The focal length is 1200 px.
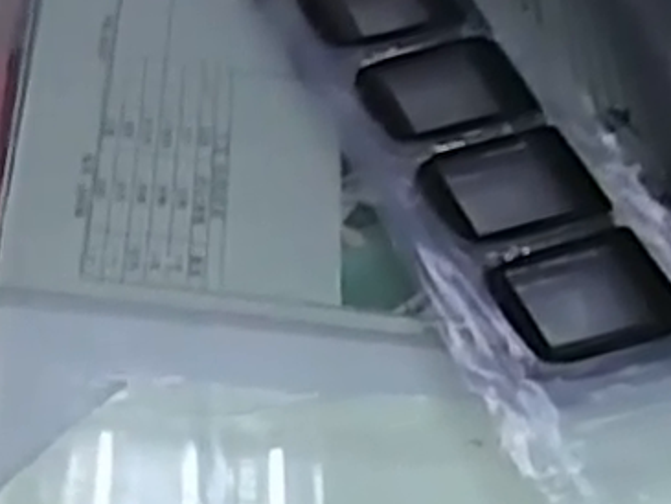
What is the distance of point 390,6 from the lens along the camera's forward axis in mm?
432

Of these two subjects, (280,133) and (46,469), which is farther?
(280,133)

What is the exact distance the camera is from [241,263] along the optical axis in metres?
0.369

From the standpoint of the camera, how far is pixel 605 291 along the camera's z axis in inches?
15.01

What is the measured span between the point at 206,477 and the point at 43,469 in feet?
0.145

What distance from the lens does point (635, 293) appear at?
0.383m

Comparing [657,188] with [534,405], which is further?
[657,188]

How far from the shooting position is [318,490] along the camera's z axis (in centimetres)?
33.1

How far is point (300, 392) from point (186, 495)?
4.6 cm

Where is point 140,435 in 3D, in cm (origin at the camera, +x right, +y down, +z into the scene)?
(-5.3, 5.1, 33.0)

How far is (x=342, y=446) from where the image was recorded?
0.341 metres

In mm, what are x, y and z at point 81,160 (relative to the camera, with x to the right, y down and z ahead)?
(-80, -29, 378)

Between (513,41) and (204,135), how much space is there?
115 mm

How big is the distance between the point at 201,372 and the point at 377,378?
0.165 ft

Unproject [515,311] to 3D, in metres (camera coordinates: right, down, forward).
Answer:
(0.050, 0.017, 0.372)

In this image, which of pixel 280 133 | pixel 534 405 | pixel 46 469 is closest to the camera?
pixel 46 469

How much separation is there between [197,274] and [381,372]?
6.0 centimetres

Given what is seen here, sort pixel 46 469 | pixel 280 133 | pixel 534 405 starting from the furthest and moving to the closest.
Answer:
1. pixel 280 133
2. pixel 534 405
3. pixel 46 469

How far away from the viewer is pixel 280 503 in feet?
1.066

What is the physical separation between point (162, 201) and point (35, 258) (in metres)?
0.044

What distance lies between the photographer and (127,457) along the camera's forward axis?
325mm

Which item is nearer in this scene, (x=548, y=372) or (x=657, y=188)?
(x=548, y=372)

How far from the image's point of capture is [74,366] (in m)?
0.338
